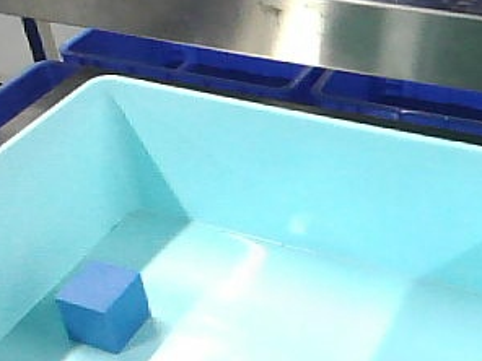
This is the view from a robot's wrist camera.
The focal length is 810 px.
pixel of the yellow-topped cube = Not in the image.
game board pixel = Not in view.
